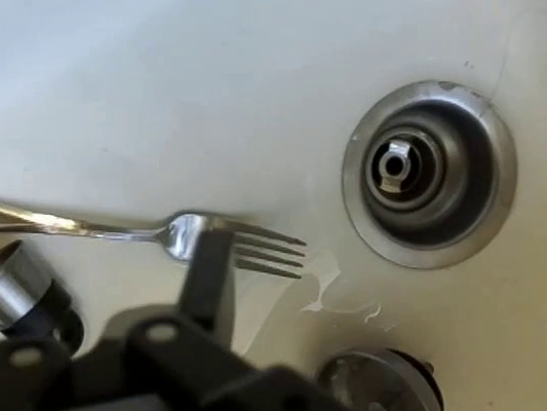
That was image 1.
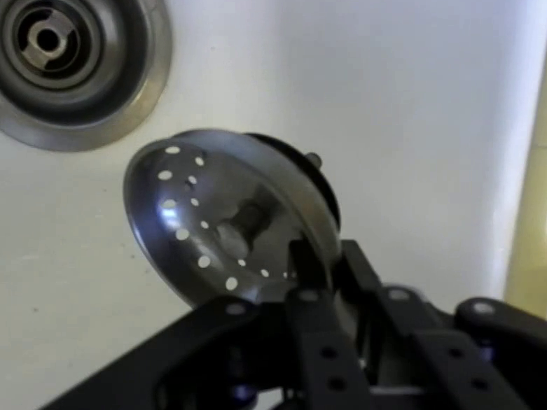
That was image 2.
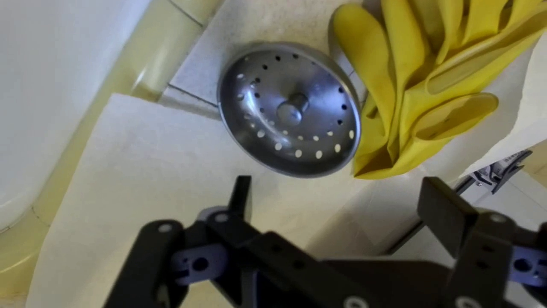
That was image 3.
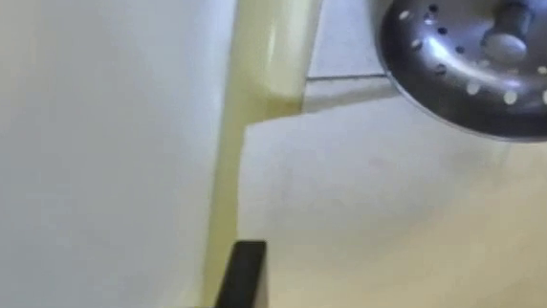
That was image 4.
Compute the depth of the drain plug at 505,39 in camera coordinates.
21.4 centimetres
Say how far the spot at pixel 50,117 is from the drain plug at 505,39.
24.2 centimetres
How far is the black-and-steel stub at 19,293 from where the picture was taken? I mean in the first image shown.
37.0 centimetres
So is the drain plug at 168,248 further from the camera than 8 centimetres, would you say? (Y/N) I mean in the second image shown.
Y
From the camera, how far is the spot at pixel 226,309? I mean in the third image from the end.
11.8 centimetres
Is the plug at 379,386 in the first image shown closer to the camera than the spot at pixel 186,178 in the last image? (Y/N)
N
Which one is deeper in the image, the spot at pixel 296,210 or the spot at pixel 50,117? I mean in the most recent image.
the spot at pixel 50,117
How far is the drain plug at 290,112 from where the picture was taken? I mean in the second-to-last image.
16.6 centimetres
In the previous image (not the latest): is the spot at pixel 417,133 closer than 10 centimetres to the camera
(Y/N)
N
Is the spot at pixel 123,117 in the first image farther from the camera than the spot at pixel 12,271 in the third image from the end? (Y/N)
Y
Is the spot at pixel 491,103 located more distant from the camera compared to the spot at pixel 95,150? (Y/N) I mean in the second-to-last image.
Y
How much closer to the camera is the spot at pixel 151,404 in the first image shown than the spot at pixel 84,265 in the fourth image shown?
30.1 centimetres
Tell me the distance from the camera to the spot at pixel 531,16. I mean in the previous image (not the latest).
20.1 centimetres
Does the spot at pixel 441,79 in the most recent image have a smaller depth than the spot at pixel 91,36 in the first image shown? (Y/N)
Y
